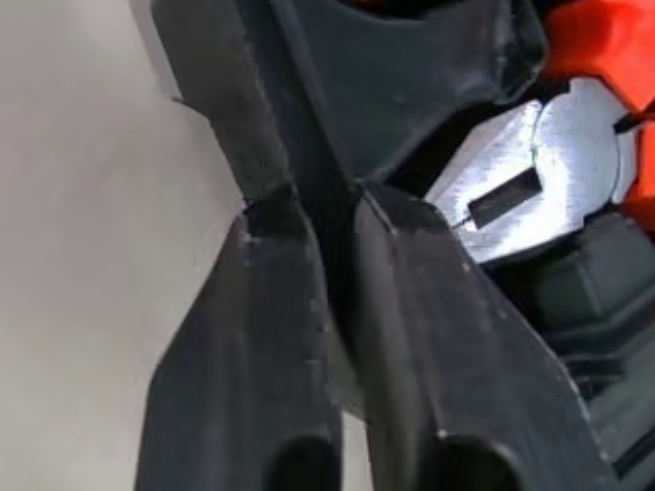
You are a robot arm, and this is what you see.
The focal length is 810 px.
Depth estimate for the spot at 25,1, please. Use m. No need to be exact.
0.11
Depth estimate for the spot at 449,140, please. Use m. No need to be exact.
0.12
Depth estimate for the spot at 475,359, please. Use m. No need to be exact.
0.07
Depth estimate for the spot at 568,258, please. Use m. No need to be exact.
0.12
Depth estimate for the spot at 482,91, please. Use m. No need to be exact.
0.12
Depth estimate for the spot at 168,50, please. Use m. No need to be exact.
0.10
